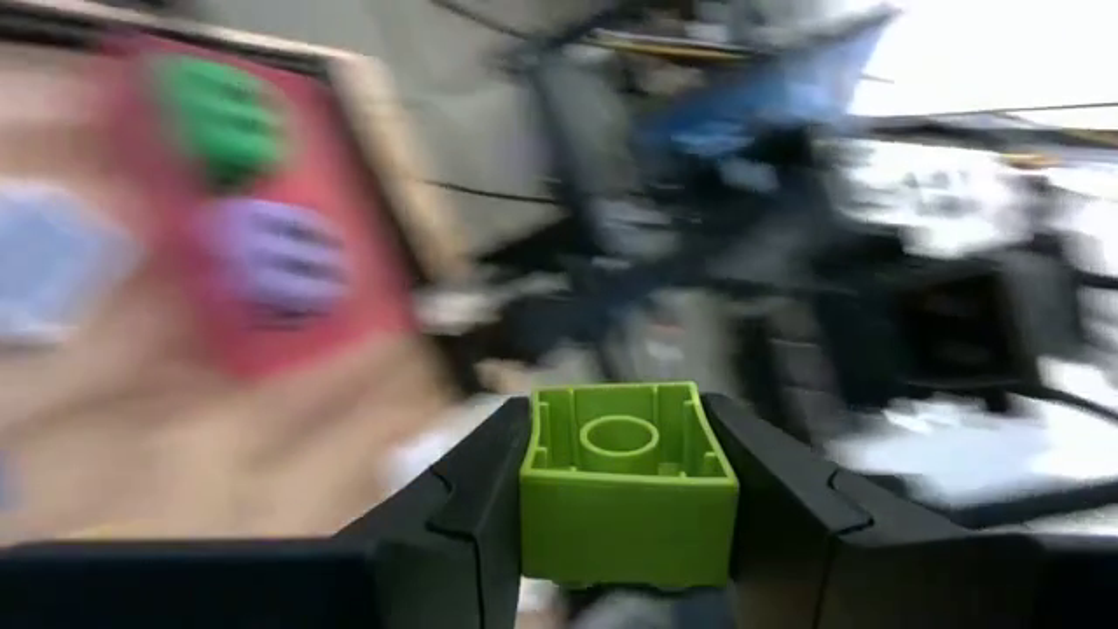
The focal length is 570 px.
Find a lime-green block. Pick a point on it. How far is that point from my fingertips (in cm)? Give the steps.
Where the fingertips would meet: at (616, 418), depth ≈ 11.0 cm
Lime-green block: at (600, 421), depth ≈ 10.1 cm
Forward = object depth - fingertip depth = 10.1 - 11.0 = -0.9 cm
Right of the fingertips ≈ -0.4 cm
Down from the fingertips ≈ -0.1 cm
Straight-line distance = sqrt(forward^2 + right^2 + down^2) = sqrt((-0.9)^2 + (-0.4)^2 + (-0.1)^2) = 1.0 cm
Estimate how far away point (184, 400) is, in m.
0.395
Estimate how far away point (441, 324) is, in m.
0.680
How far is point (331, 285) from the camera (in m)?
0.448
